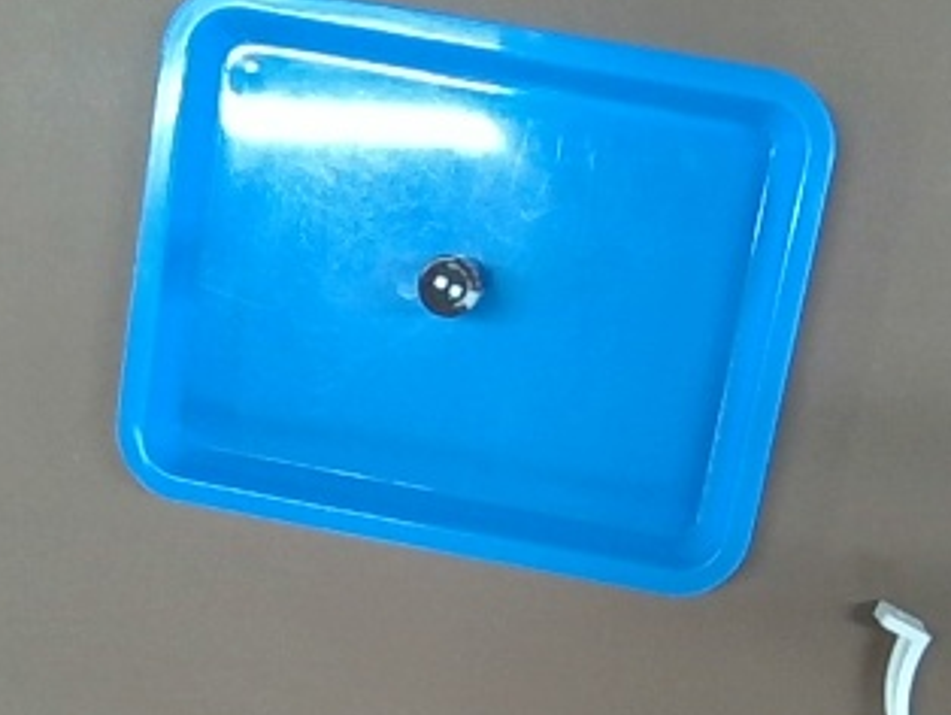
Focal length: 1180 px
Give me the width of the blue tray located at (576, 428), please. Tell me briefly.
The width across the blue tray located at (576, 428) works out to 33.2 cm.
